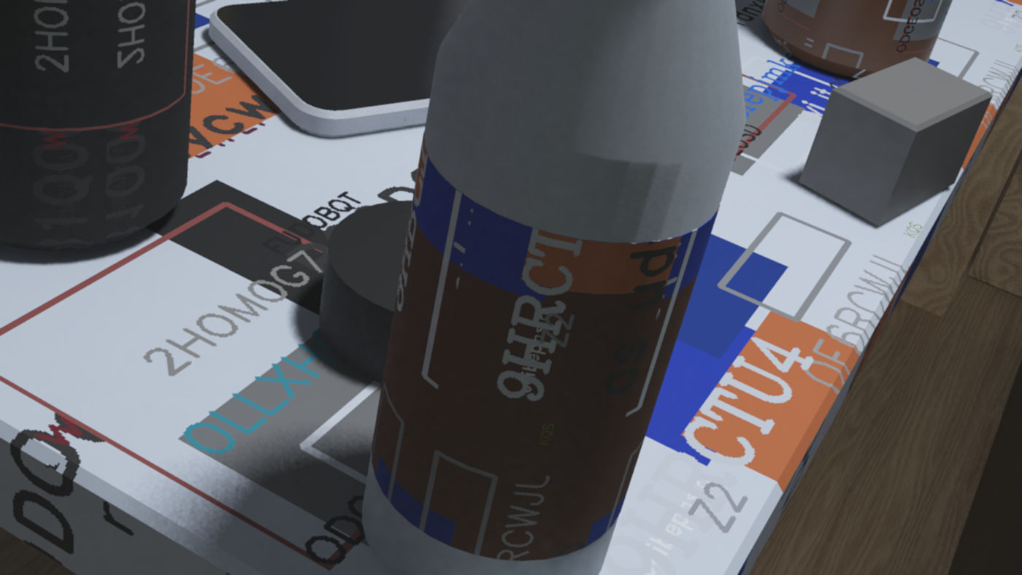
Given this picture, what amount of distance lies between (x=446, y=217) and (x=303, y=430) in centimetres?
8.3

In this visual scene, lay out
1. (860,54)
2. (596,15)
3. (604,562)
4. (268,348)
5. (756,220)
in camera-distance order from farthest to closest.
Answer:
(860,54), (756,220), (268,348), (604,562), (596,15)

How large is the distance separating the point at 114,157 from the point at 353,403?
74mm

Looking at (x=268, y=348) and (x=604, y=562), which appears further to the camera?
(x=268, y=348)

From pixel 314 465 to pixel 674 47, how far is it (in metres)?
0.116

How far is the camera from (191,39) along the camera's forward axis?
27.9 centimetres

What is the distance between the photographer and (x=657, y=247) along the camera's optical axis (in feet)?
0.589

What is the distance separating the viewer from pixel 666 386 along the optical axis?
0.931 feet

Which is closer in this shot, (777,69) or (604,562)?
(604,562)

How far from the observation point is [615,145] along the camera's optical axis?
16.8 centimetres

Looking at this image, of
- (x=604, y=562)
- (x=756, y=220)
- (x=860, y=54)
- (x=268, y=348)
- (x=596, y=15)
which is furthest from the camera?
(x=860, y=54)

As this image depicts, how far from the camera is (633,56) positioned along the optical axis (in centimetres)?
16.5

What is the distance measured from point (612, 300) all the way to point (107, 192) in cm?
13.9

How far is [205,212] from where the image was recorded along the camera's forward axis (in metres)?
0.307

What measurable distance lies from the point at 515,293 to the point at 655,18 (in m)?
0.044

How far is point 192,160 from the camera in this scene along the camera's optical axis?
0.325 metres

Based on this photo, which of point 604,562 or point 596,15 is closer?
point 596,15

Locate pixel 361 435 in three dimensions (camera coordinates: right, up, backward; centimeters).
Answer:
(-3.0, -2.9, -25.2)

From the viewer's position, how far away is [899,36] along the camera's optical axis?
1.456 ft

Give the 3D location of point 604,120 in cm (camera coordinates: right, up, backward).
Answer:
(1.2, 2.2, -16.7)

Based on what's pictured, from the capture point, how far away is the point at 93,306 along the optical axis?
0.883 ft

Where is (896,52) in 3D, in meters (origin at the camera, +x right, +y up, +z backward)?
(0.136, 0.083, -0.448)
